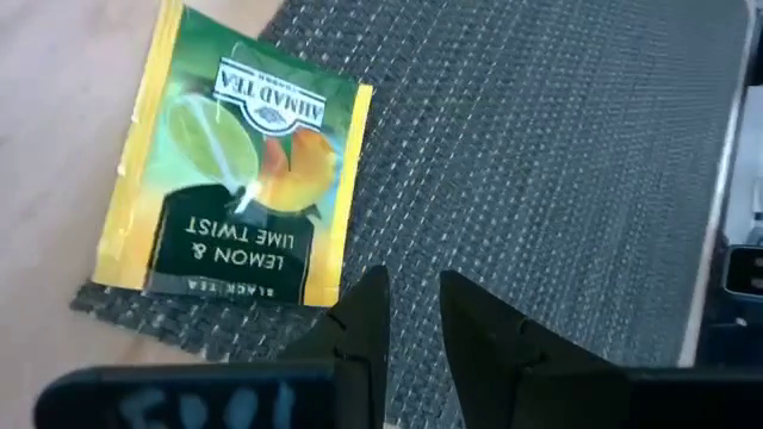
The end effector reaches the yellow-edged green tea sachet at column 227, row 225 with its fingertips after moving 2 in left, 1 in up and 0 in forward.
